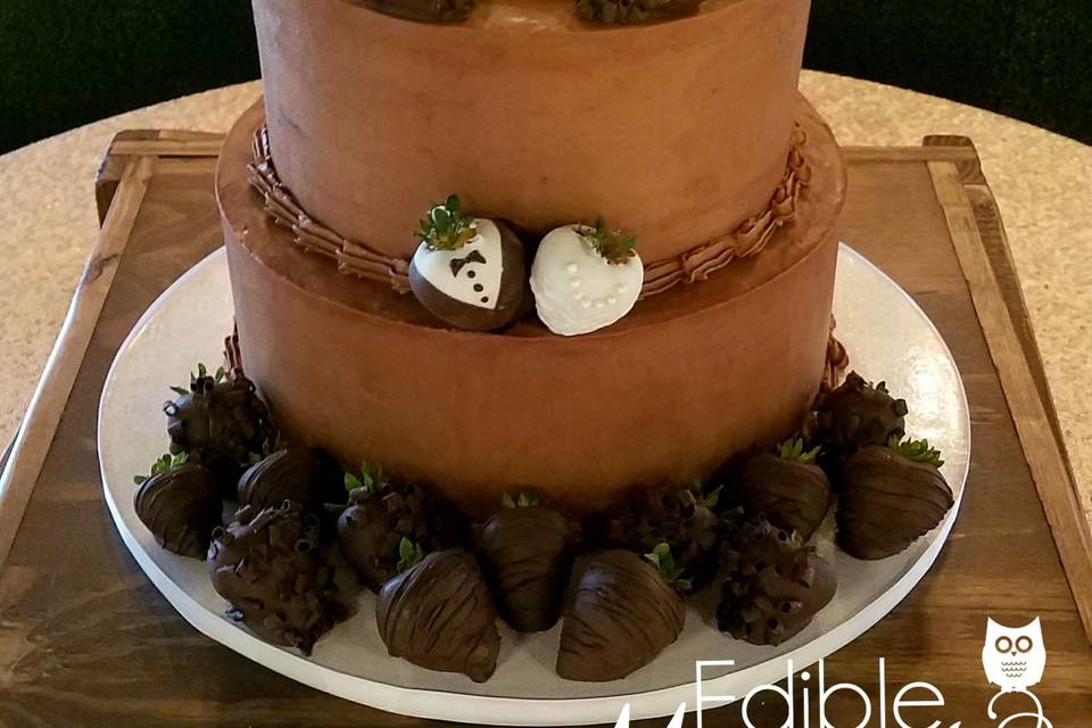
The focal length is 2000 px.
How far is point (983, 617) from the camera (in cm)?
80.5
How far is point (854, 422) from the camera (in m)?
0.830
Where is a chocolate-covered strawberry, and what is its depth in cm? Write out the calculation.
Position in the image: (274, 575)
Endpoints: (242, 507), (309, 652)
Span in the image = √((309 − 242)² + (652 − 507)²) = 160 px
Actual span ≈ 6.1 cm
Distance = focal length × actual span / span in the image = 2000 × 6.1 / 160 = 76.2 cm
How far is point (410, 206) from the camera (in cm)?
74.9
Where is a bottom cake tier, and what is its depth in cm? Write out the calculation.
Position in the image: (531, 373)
Endpoints: (245, 360), (822, 364)
Span in the image = √((822 − 245)² + (364 − 360)²) = 577 px
Actual span ≈ 22.8 cm
Distance = focal length × actual span / span in the image = 2000 × 22.8 / 577 = 79.0 cm
